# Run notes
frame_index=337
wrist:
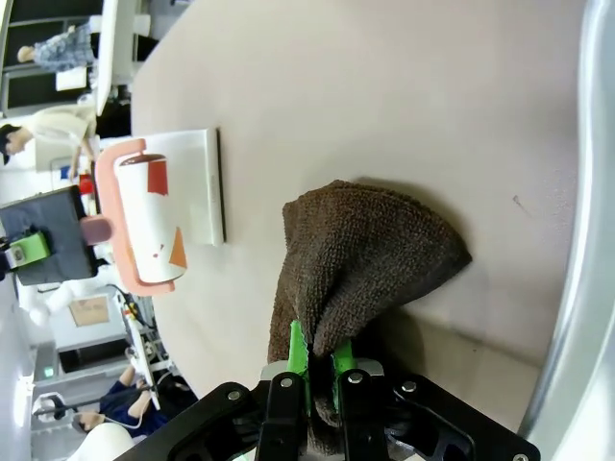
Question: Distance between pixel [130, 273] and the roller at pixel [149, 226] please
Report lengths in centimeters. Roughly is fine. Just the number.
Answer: 5

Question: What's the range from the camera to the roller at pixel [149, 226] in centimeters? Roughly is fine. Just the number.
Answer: 27

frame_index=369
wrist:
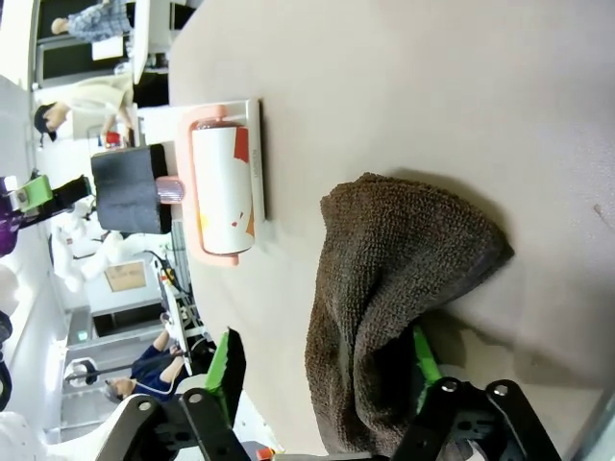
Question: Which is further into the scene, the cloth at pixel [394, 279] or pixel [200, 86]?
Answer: pixel [200, 86]

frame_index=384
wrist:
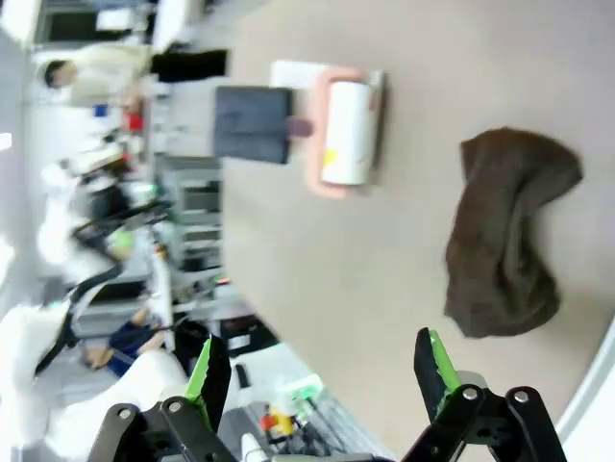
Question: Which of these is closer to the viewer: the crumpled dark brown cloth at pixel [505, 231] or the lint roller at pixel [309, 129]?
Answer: crumpled dark brown cloth

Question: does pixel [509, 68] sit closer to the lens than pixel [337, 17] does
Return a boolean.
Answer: True

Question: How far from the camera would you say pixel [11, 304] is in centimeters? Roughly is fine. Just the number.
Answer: 306

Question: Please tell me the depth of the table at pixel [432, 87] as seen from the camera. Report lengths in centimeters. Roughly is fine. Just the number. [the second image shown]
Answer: 13

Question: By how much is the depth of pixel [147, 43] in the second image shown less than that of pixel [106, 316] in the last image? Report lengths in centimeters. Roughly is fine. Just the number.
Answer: 334

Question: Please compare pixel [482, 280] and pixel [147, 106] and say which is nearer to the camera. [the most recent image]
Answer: pixel [482, 280]

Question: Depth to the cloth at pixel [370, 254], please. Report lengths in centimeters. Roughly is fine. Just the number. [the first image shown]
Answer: 12

